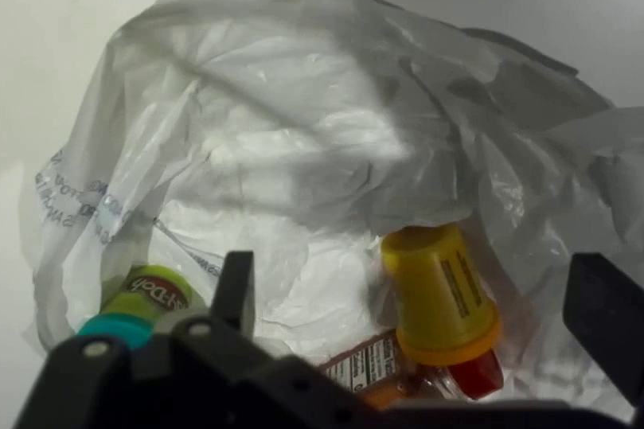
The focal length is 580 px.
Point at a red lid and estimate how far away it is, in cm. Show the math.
Position in the image: (478, 378)
Edges: (457, 384), (500, 368)
Size in the image = sqrt((500 - 457)^2 + (384 - 368)^2) = 46 px
True size: about 2.3 cm
Distance from the camera = focal length * true size / size in the image = 580 * 2.3 / 46 = 29.0 cm
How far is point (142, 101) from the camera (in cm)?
24.2
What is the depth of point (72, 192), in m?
0.233
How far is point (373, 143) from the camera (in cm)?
26.8
